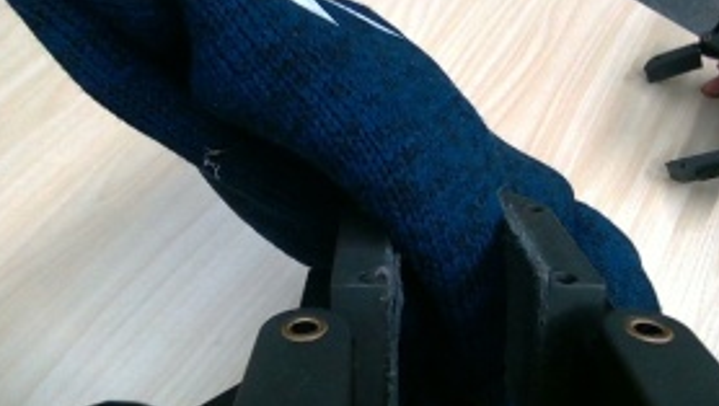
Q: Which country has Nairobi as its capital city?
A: Nairobi is the capital city of Kenya.
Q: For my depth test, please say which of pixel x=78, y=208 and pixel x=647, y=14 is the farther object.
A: pixel x=647, y=14
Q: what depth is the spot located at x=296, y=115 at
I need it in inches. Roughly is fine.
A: 3
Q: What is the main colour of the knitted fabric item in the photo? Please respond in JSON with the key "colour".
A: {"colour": "blue"}
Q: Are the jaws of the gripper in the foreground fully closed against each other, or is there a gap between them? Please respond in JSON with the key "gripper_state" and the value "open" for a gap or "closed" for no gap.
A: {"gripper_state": "open"}
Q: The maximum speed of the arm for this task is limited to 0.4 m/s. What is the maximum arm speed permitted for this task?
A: 0.4 m/s
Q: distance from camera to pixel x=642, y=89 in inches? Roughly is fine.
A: 17
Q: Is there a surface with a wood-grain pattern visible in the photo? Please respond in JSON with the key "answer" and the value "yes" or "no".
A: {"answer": "yes"}
